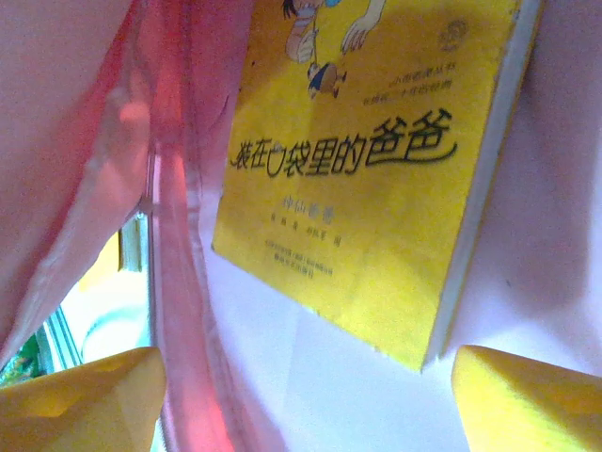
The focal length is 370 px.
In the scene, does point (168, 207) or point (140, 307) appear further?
point (140, 307)

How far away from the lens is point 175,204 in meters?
0.243

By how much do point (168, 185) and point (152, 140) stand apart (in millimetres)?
31

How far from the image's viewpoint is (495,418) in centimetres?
7.4

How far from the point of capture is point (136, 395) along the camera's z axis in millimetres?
80

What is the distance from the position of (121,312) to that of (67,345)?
0.627ft

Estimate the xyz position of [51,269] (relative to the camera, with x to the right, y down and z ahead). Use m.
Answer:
(-0.104, 0.017, 0.152)

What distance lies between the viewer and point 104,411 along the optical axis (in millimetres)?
68

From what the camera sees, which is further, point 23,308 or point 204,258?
point 204,258

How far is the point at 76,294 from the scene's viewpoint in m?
0.491

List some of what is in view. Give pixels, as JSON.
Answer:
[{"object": "yellow book", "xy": [367, 169]}]

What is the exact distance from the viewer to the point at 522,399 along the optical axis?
6.5 centimetres

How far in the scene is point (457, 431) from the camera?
0.436 feet

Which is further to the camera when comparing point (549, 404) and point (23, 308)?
point (23, 308)

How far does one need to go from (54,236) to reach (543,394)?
17.3 centimetres

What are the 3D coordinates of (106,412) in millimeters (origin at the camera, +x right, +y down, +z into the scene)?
(-37, 34, 69)

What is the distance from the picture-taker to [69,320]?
1.665ft
